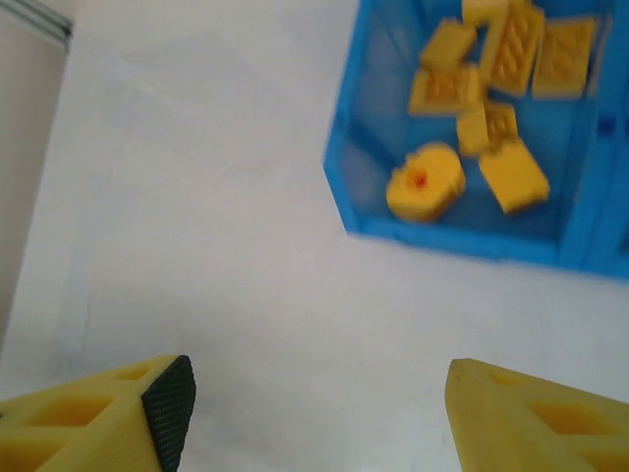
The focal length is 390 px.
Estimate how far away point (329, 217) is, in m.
0.368
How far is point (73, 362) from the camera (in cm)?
51.7
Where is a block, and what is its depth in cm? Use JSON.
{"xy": [516, 29], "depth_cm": 28.7}
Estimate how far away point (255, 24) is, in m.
0.454
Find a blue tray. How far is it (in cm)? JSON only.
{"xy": [562, 138], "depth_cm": 28.3}
